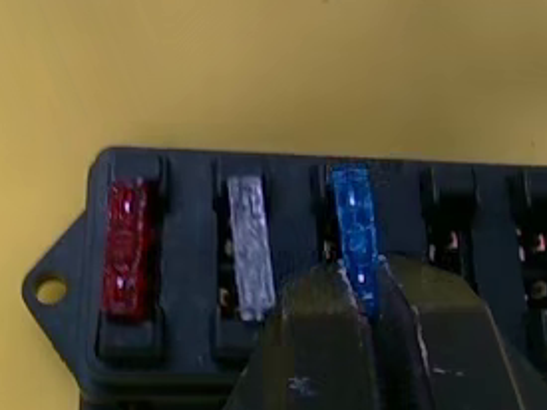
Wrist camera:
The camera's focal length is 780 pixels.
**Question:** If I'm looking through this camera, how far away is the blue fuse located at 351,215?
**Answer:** 4.3 in

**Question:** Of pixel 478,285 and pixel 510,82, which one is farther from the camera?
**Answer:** pixel 510,82

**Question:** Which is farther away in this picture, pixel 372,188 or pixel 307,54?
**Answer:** pixel 307,54

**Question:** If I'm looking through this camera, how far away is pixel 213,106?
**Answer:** 5.4 in

